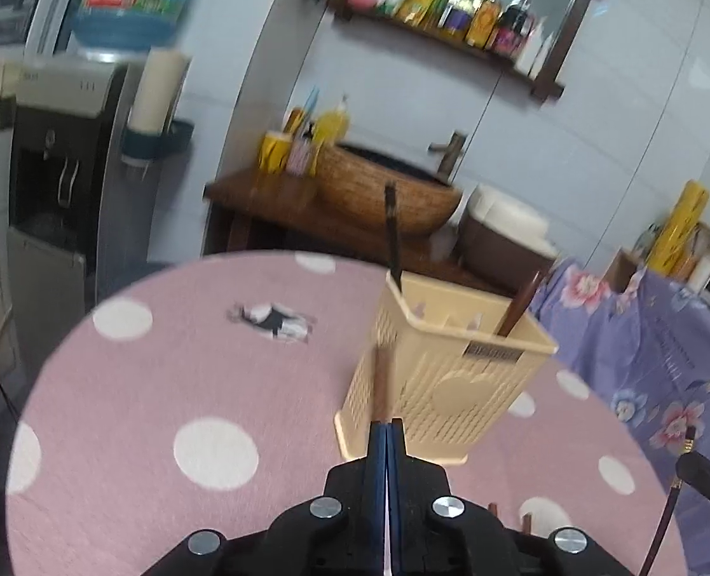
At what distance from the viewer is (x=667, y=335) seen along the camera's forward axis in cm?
84.9

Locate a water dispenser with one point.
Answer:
(61, 204)

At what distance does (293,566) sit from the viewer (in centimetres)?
5.8

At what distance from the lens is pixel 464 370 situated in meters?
0.270

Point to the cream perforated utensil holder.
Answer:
[436, 388]

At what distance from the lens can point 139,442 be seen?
256 millimetres

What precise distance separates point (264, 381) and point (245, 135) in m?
0.785

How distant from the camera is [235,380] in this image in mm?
356

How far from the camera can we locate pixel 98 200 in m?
0.672

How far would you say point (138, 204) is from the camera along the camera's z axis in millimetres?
847

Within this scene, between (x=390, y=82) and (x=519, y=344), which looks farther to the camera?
(x=390, y=82)

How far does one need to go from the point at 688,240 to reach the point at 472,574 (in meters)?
1.418

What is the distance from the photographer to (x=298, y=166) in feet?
3.632

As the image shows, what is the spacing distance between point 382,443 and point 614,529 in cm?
41.4

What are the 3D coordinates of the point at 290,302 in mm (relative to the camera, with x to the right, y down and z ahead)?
(-84, 18, 507)

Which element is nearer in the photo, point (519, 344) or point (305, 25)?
point (519, 344)

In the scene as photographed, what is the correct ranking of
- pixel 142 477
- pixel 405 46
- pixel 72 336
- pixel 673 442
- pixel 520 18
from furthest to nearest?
pixel 405 46 → pixel 520 18 → pixel 673 442 → pixel 72 336 → pixel 142 477

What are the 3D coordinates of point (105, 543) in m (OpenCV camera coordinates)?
(-0.169, 0.158, 0.174)

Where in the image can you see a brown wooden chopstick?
[381,388]

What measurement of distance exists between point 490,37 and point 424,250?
697 millimetres
